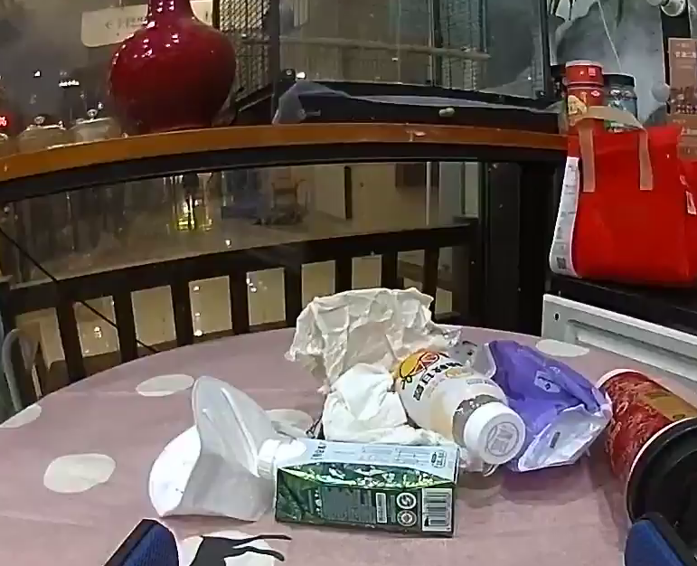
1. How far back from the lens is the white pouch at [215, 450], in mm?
I'd say 335mm.
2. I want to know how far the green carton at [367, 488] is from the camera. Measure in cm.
32.4cm from the camera.
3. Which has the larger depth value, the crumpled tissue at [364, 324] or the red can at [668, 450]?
The crumpled tissue is further away.
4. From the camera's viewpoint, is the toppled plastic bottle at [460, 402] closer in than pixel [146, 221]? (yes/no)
yes
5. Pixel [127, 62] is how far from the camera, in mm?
Looks like 854mm.
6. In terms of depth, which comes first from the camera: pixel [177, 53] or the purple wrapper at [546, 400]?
The purple wrapper at [546, 400] sits closer.
